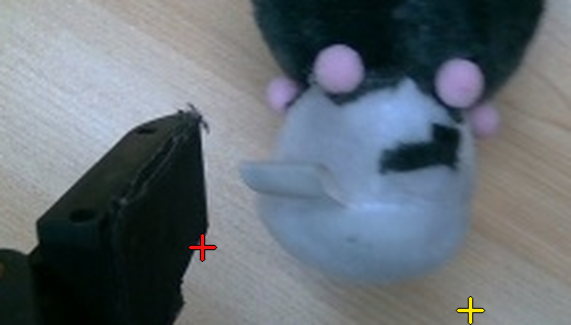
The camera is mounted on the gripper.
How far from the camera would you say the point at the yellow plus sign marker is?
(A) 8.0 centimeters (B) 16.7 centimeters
(B) 16.7 centimeters
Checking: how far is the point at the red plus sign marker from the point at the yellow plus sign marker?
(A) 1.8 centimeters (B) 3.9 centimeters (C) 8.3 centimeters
(C) 8.3 centimeters
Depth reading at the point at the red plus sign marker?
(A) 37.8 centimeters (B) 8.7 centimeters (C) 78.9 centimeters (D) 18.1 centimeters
(D) 18.1 centimeters
